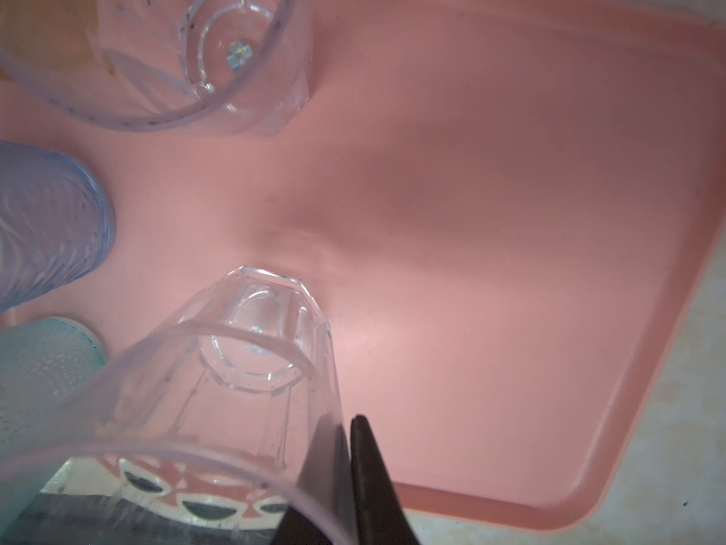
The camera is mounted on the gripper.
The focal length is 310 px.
[request] If you stretched a string from the spot at (478, 375) straight to the spot at (634, 143), how long would it be?
[A] 9.8 centimetres
[B] 13.9 centimetres
[reply] [B] 13.9 centimetres
[request] Roughly how far is the spot at (687, 69) from the spot at (176, 255) in the actual scene?
[A] 42.4 centimetres
[B] 11.1 centimetres
[C] 17.3 centimetres
[D] 27.1 centimetres
[reply] [D] 27.1 centimetres
[request] What depth would a depth sensor at the camera report for the spot at (478, 375)?
[A] 38.4 centimetres
[B] 19.1 centimetres
[reply] [B] 19.1 centimetres
[request] From where this photo was taken, how far away is the spot at (73, 373)?
[A] 28.7 centimetres
[B] 53.1 centimetres
[C] 8.4 centimetres
[D] 15.5 centimetres
[reply] [D] 15.5 centimetres
